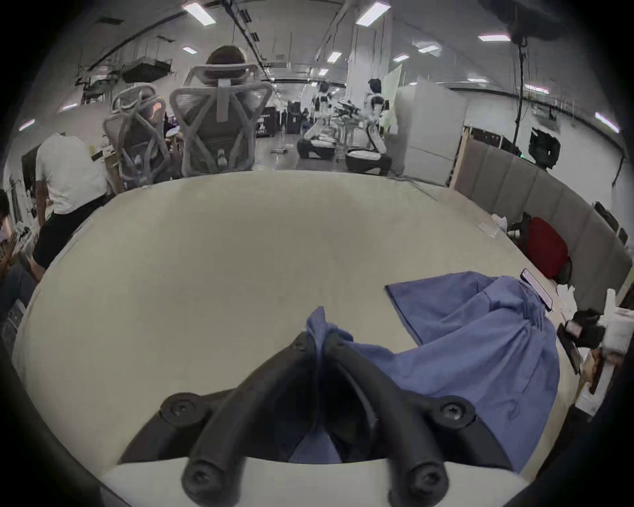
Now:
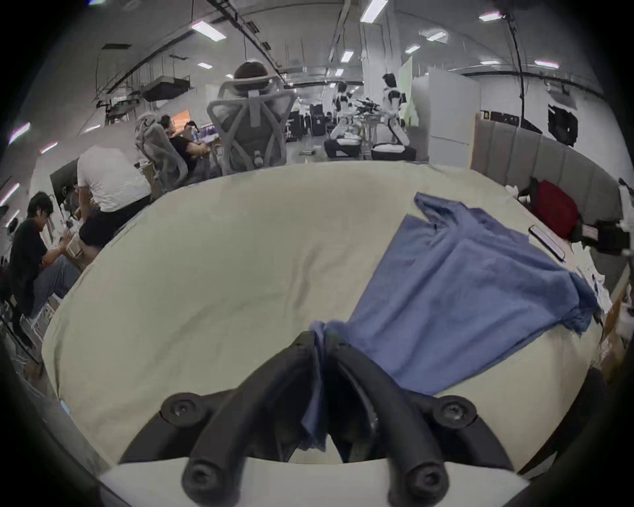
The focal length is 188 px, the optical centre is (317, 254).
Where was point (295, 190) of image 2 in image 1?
[256, 213]
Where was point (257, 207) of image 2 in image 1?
[205, 240]
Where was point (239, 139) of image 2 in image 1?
[203, 135]
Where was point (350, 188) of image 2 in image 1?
[327, 215]
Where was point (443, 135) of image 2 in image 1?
[422, 146]
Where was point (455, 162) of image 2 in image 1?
[431, 176]
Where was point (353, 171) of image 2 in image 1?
[330, 188]
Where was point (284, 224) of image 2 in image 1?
[236, 279]
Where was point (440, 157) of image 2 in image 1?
[416, 169]
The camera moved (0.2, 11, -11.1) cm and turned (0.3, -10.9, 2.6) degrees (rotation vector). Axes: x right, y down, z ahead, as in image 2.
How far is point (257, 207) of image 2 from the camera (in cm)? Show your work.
In image 1: (205, 240)
Lens distortion: too large to triangulate
Estimated depth ≈ 49.2 cm
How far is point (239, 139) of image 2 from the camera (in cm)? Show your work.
In image 1: (203, 135)
Lens distortion: too large to triangulate
Estimated depth ≈ 95.5 cm
